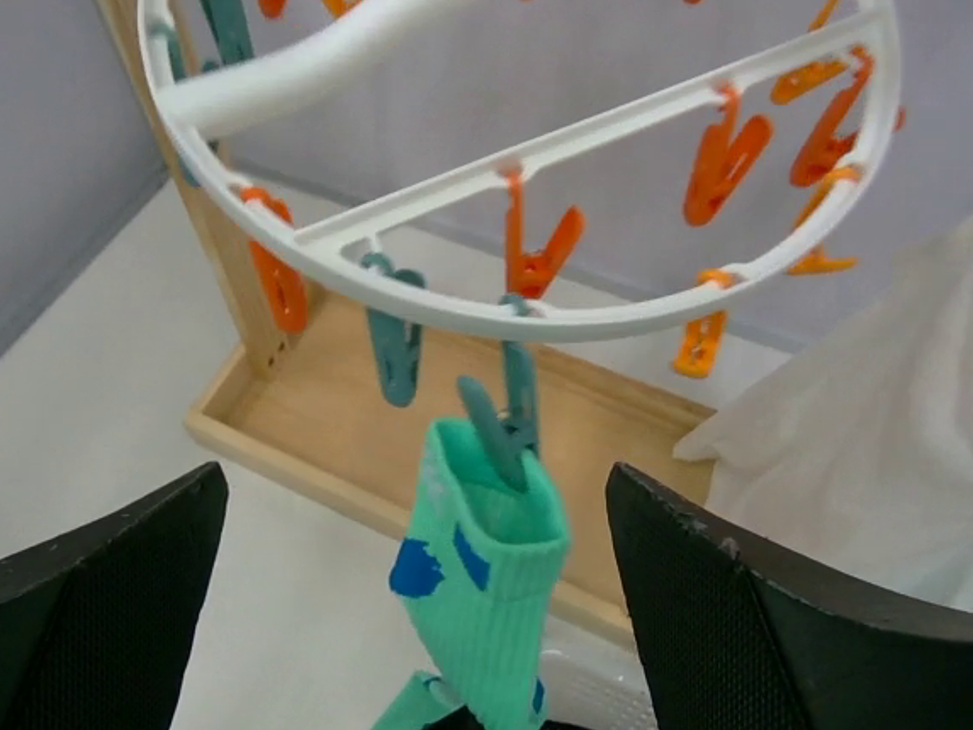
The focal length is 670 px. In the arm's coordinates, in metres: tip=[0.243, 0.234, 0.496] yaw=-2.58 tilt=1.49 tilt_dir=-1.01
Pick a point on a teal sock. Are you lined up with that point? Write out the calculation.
Teal sock: at (484, 550)
Spot straight below the gripper: (426, 659)
Error right in the picture ~ 0.022 m
Error up in the picture ~ 0.014 m
Picture right, in the arm's axes = (cos(yaw), sin(yaw)) = (cos(-2.58), sin(-2.58)) = (-0.846, -0.533)
Picture up, in the arm's axes = (-sin(yaw), cos(yaw)) = (0.533, -0.846)
Move = error right * picture right + error up * picture up = 0.022 * (-0.846, -0.533) + 0.014 * (0.533, -0.846) = (-0.011, -0.024) m
Target = tip + move = (0.243, 0.234) + (-0.011, -0.024) = (0.232, 0.210) m
Distance to move = sqrt((-0.011)**2 + (-0.024)**2) = 0.026 m
Lined up (within 0.02 m)? 0.026 >= 0.02, so no
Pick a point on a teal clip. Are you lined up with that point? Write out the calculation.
Teal clip: at (398, 338)
Spot straight below the gripper: (426, 659)
Error right in the picture ~ -0.008 m
Error up in the picture ~ 0.096 m
Picture right, in the arm's axes = (cos(yaw), sin(yaw)) = (cos(-2.58), sin(-2.58)) = (-0.846, -0.533)
Picture up, in the arm's axes = (-sin(yaw), cos(yaw)) = (0.533, -0.846)
Move = error right * picture right + error up * picture up = -0.008 * (-0.846, -0.533) + 0.096 * (0.533, -0.846) = (0.058, -0.077) m
Target = tip + move = (0.243, 0.234) + (0.058, -0.077) = (0.301, 0.157) m
Distance to move = sqrt(0.058**2 + (-0.077)**2) = 0.096 m
Lined up (within 0.02 m)? 0.096 >= 0.02, so no
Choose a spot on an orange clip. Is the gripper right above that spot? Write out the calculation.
Orange clip: at (714, 174)
Spot straight below the gripper: (426, 659)
Error right in the picture ~ 0.134 m
Error up in the picture ~ 0.181 m
Picture right, in the arm's axes = (cos(yaw), sin(yaw)) = (cos(-2.58), sin(-2.58)) = (-0.846, -0.533)
Picture up, in the arm's axes = (-sin(yaw), cos(yaw)) = (0.533, -0.846)
Move = error right * picture right + error up * picture up = 0.134 * (-0.846, -0.533) + 0.181 * (0.533, -0.846) = (-0.017, -0.225) m
Target = tip + move = (0.243, 0.234) + (-0.017, -0.225) = (0.226, 0.009) m
Distance to move = sqrt((-0.017)**2 + (-0.225)**2) = 0.226 m
Lined up (within 0.02 m)? 0.226 >= 0.02, so no
